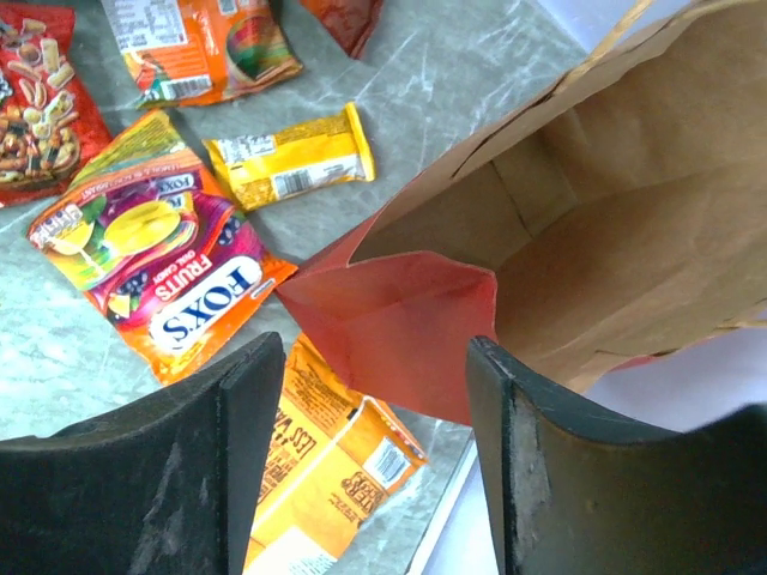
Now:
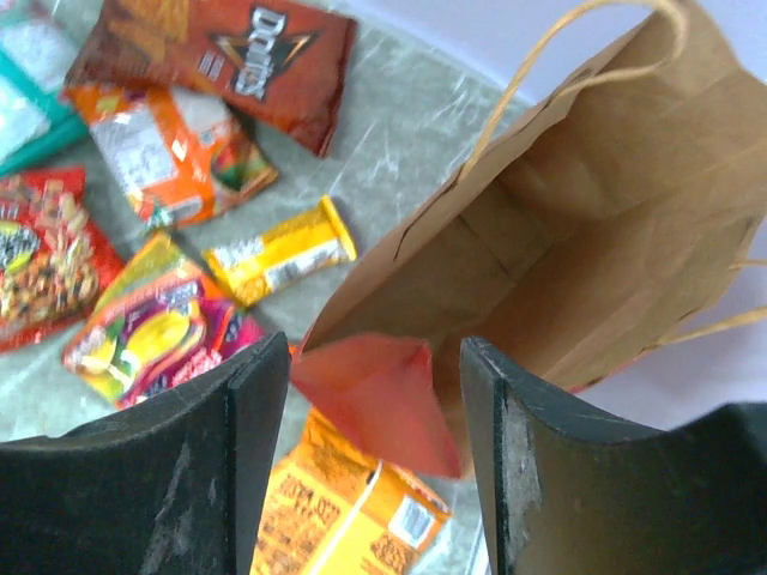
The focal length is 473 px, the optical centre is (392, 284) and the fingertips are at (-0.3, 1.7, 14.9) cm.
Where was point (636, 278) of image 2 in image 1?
[685, 253]
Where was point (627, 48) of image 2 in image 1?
out of view
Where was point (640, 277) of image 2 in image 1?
[690, 253]
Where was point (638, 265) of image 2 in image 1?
[687, 240]
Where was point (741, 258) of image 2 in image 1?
out of view
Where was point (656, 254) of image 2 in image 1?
[710, 231]
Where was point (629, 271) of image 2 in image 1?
[676, 245]
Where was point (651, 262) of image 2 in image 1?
[704, 239]
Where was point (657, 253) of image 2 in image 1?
[712, 230]
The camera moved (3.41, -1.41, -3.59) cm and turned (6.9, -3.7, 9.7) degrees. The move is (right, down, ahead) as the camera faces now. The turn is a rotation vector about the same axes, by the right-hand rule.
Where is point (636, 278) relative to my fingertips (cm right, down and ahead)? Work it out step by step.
In image 1: (685, 253)
Lens distortion: small
With the camera's turn undone = (685, 253) rotated by (-6.9, 3.7, -9.7) degrees = (722, 256)
Disparity in x = 722 - 636 = 86 px
Pixels from centre = 722 - 392 = 330 px
Depth = (focal length * move right - pixels from centre * move ahead) / disparity = (473 * 3.41 - 330 * (-3.59)) / 86 = (1612.93 - (-1184.7)) / 86 = 2797.63 / 86 = 32.5 cm
Right of the camera: about 17.0 cm
Down from the camera: about -0.4 cm
Offset = (right, down, depth) - fingertips = (17.0, -0.4, 32.5) - (-0.3, 1.7, 14.9) = (17.3, -2.1, 17.6) cm
Would the fingertips close on that exact spot? no
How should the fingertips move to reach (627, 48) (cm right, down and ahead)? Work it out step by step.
In image 1: out of view, so can't triangulate
Depth: about 29.5 cm
Right of the camera: about 14.9 cm
Down from the camera: about -14.9 cm
Offset = (right, down, depth) - fingertips = (14.9, -14.9, 29.5) - (-0.3, 1.7, 14.9) = (15.2, -16.6, 14.6) cm
Would the fingertips close on that exact spot? no
